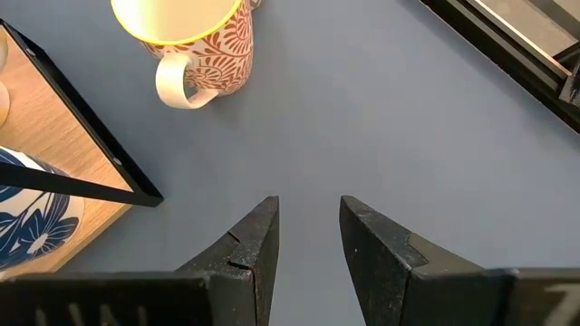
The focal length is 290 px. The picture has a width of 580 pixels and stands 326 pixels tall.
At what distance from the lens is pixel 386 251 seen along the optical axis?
70 mm

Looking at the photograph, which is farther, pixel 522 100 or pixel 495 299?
pixel 522 100

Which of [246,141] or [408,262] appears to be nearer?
[408,262]

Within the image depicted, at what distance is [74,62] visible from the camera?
29.3 cm

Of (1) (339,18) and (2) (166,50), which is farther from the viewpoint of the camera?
(1) (339,18)

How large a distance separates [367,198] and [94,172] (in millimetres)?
224

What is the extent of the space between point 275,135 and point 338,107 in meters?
0.07

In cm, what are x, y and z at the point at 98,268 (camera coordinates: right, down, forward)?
(-16.8, 9.2, 25.7)

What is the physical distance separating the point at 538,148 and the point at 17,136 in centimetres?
44.5

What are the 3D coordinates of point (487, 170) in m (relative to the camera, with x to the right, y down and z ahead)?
(0.180, 0.006, 0.265)

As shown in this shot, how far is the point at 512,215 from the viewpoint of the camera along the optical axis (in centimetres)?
25.9

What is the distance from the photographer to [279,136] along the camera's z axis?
27.5cm

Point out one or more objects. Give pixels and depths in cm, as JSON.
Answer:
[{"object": "blue flowered mug", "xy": [27, 227], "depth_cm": 14.2}, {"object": "orange-patterned mug", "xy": [195, 41], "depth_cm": 17.6}]

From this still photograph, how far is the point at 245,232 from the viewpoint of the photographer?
0.07 metres

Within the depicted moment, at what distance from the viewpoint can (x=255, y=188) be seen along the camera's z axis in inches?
10.52

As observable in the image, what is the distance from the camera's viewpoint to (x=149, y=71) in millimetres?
290

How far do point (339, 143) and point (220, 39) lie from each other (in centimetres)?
13.8

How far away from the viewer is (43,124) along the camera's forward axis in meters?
0.23
